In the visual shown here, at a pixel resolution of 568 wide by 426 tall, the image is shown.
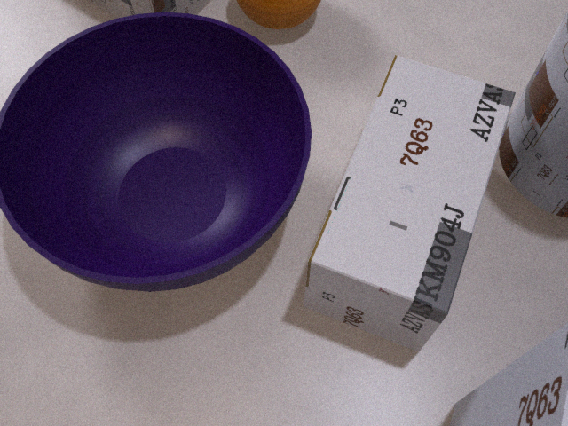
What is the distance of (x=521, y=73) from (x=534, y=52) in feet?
0.069

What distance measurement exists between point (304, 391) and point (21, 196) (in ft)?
0.590

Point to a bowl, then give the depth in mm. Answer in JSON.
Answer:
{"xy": [153, 151], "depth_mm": 395}

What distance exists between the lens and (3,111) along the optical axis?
32.9 centimetres

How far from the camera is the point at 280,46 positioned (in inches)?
17.20

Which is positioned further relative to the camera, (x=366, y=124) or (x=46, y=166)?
(x=46, y=166)

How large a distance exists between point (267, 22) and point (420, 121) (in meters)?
0.146

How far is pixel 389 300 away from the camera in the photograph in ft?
0.967

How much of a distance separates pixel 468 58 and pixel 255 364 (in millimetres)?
251

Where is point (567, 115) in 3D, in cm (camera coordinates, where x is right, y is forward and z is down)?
(13.9, 31.2, -4.8)

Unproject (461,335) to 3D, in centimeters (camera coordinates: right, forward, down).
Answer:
(9.7, 34.8, 6.7)

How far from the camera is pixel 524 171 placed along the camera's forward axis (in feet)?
1.196

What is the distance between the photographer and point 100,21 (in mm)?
447

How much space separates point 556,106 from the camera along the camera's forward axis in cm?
31.7

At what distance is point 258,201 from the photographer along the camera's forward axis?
0.367 metres

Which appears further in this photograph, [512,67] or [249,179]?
[512,67]

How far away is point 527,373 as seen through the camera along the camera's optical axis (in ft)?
0.733

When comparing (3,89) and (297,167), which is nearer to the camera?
(297,167)
